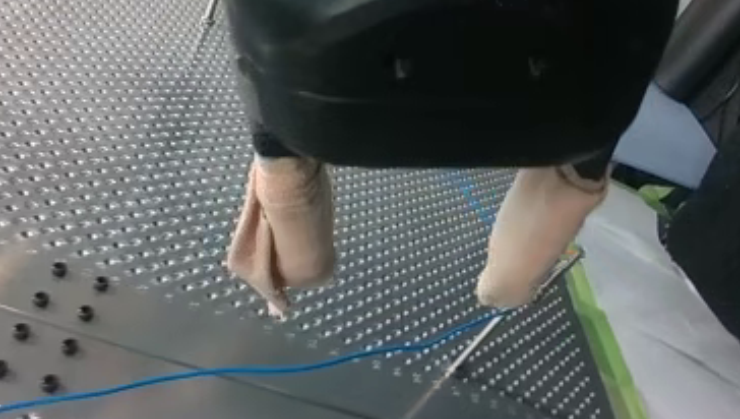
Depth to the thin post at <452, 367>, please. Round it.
~56 cm

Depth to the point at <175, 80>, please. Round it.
~71 cm

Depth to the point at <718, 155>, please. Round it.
~106 cm

